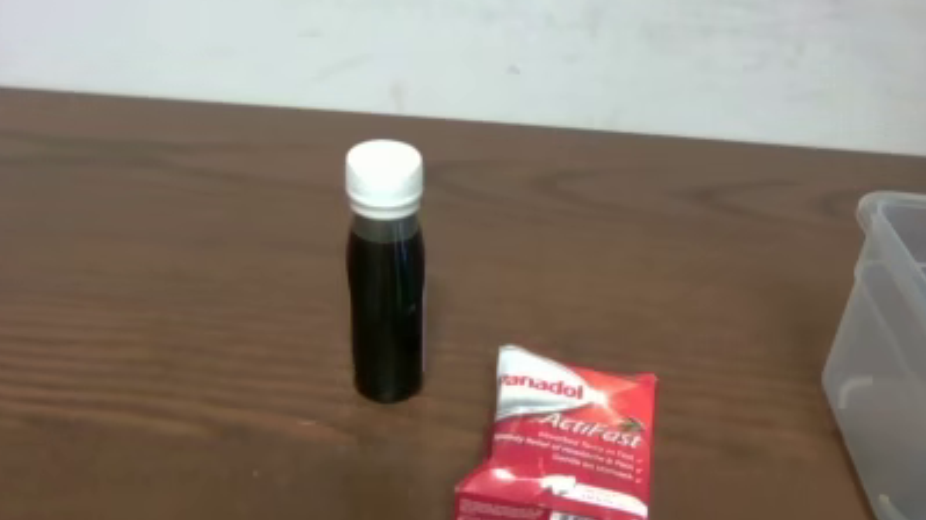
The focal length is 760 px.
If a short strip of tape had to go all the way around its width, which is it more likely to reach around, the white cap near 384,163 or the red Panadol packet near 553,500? the white cap
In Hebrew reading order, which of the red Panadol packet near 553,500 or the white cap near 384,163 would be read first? the red Panadol packet
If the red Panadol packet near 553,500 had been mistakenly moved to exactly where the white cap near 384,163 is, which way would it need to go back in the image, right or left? right
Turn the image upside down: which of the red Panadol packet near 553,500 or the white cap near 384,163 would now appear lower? the white cap
